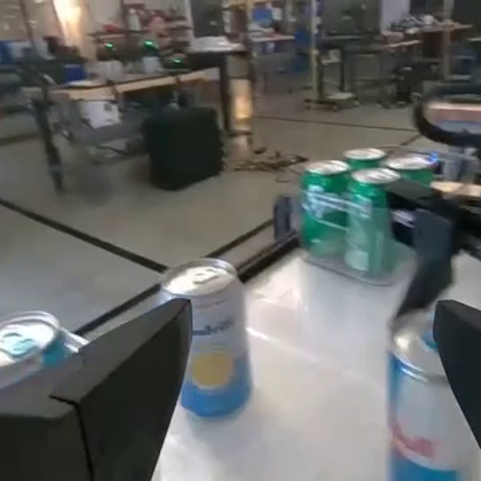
(1) Does the held can at (422, 400) lie left or right of the jaws?
Solution: Right
(2) how far forward must the claw go to be level with the held can at (422, 400)
Solution: 3in
(3) Using the camera on my hand, how far up or down is the held can at (422, 400) from where I point?
Solution: 4in down
